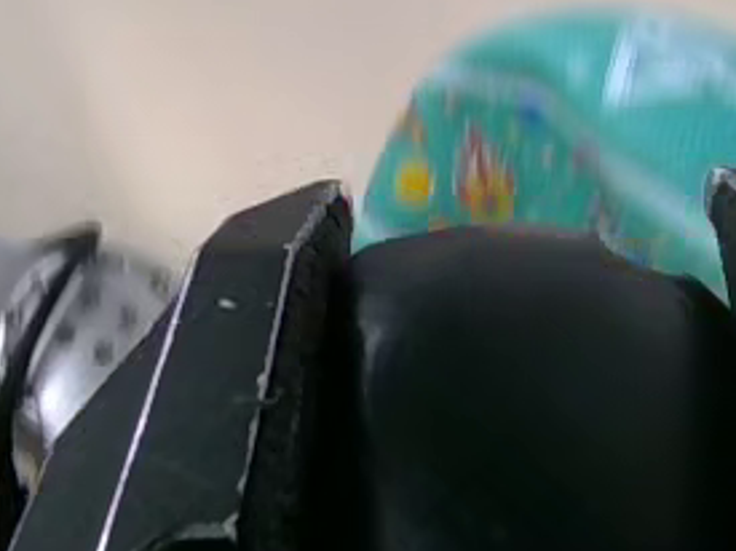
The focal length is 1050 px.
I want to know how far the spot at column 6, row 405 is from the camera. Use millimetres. 299 mm.
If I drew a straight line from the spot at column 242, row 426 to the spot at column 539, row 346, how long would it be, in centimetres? 2.3 cm.
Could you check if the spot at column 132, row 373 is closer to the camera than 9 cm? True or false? True.
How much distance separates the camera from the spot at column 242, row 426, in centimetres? 6.5 cm.
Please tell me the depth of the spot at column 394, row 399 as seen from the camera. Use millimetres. 74 mm.
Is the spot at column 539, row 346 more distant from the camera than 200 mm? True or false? False.
